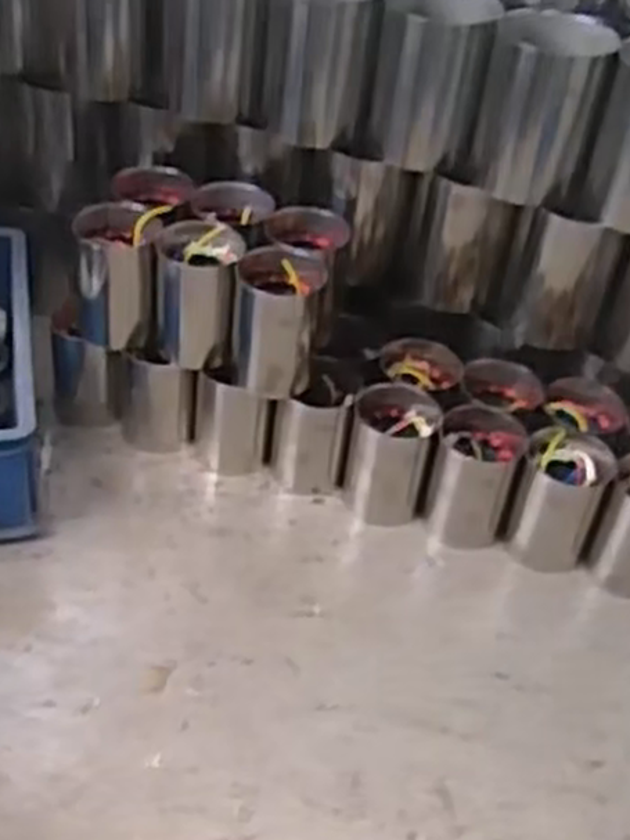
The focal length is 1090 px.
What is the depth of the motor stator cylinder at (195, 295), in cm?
117.4
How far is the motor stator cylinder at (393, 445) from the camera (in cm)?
120.0
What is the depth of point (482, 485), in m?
1.138
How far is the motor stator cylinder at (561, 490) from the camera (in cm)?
116.6
